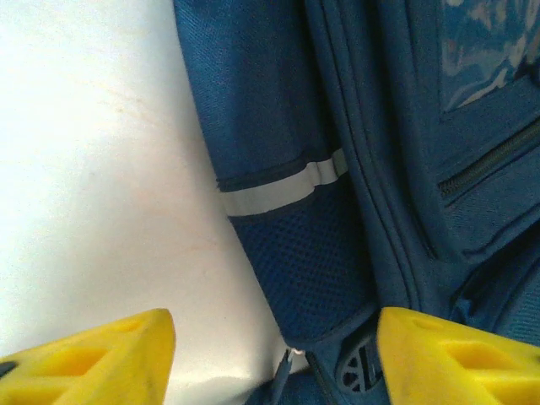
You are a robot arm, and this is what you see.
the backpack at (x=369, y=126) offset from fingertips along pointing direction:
5.7 centimeters
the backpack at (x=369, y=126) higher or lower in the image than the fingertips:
higher
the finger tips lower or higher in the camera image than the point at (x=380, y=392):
higher
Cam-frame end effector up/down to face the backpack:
up
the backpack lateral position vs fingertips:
3.5 centimeters to the right
